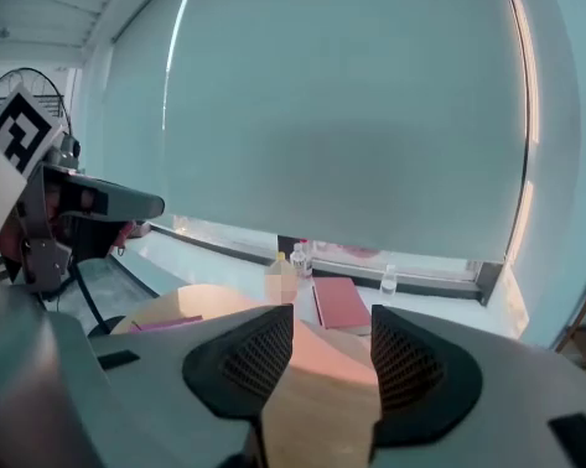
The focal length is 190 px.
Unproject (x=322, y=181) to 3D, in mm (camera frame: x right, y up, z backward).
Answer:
(103, 187, -640)

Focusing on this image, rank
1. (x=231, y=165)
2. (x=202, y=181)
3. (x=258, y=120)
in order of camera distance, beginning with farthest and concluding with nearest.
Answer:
(x=202, y=181) → (x=231, y=165) → (x=258, y=120)

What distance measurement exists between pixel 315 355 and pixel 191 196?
96.8 centimetres

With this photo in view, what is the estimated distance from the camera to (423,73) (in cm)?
36.2

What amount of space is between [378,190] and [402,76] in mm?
390

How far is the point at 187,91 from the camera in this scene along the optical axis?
0.783 m

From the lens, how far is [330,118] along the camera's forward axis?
54.9cm

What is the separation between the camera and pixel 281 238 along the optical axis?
850 mm

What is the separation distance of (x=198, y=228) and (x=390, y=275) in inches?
50.48

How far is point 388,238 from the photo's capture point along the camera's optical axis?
0.605m

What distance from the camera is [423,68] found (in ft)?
1.163

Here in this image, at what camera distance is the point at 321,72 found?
49.9 cm

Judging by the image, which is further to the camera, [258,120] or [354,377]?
[258,120]

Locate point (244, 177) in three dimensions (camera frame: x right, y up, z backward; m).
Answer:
(-0.212, 0.237, -0.785)

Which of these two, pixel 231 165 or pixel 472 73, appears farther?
pixel 231 165

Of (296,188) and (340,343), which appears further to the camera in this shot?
(296,188)

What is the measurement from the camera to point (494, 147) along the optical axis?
0.337 metres

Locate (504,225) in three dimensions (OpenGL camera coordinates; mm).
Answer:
(723, 5, -396)

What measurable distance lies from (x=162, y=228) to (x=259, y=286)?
3.437 ft

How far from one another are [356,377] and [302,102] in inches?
33.21

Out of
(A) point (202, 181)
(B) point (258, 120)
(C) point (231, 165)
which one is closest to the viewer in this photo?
(B) point (258, 120)

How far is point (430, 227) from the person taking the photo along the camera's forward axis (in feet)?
1.724

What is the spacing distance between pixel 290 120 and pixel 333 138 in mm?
179
